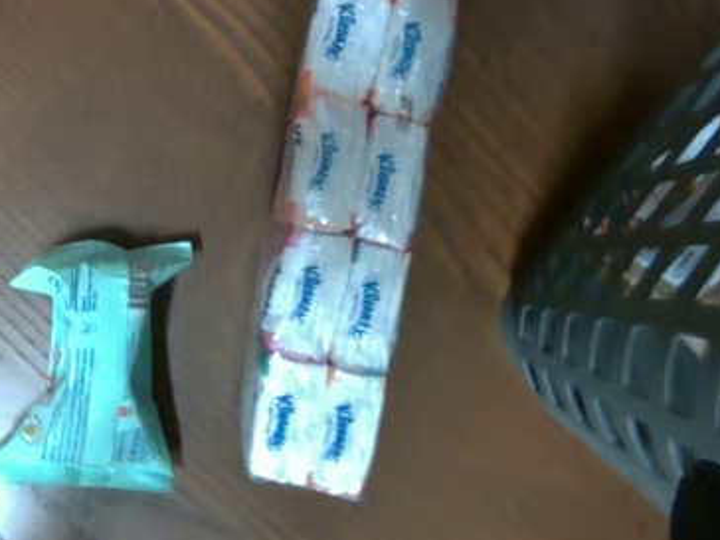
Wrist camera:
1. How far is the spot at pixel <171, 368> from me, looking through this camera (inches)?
around 13in
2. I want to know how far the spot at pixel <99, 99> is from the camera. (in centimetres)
around 30cm
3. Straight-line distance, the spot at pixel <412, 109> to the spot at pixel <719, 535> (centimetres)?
around 21cm
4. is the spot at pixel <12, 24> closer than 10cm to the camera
no
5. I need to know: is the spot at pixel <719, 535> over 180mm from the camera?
no
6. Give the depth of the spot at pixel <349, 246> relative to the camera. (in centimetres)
around 27cm
